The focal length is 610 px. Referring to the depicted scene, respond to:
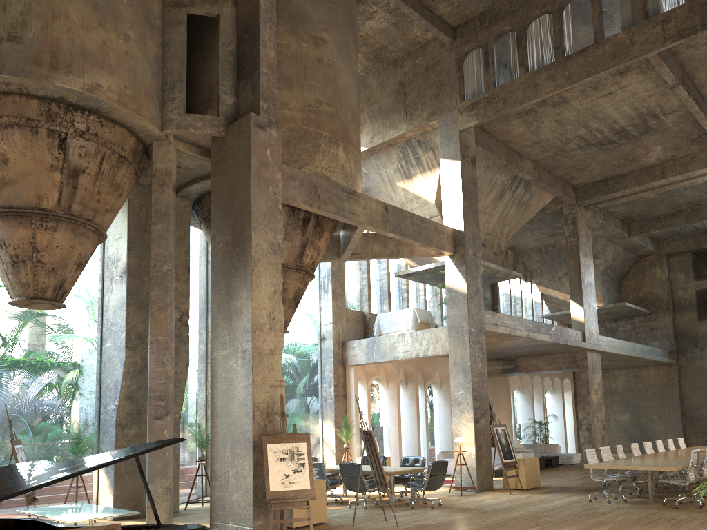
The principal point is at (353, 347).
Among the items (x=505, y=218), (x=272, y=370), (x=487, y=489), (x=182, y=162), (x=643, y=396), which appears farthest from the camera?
(x=643, y=396)

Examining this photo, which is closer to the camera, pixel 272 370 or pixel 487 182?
pixel 272 370

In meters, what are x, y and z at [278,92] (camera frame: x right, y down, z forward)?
(-1.44, -4.89, 11.66)

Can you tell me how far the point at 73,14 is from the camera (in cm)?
849

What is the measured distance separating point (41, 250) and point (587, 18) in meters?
17.2

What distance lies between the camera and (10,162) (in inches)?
342

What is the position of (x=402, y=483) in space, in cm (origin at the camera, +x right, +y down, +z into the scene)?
(105, 291, 1293)

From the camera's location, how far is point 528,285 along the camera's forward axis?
2690 centimetres

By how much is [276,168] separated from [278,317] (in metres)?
2.39

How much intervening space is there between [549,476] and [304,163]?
1130 centimetres

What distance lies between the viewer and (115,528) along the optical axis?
202 centimetres

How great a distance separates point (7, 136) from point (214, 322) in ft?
12.7

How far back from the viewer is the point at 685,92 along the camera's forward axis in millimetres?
13601

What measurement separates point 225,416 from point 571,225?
610 inches

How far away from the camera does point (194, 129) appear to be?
9645 millimetres

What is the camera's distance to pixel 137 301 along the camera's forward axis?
11.5m

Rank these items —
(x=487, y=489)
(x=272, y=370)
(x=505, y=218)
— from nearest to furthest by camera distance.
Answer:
(x=272, y=370) < (x=487, y=489) < (x=505, y=218)

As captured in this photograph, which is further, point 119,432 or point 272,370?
point 119,432

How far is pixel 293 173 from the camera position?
11.1 m

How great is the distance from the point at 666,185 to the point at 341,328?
1129 centimetres

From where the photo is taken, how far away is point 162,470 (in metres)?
9.27

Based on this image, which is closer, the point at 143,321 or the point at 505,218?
the point at 143,321

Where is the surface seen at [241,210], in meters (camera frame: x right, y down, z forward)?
(-1.73, -2.12, 9.38)
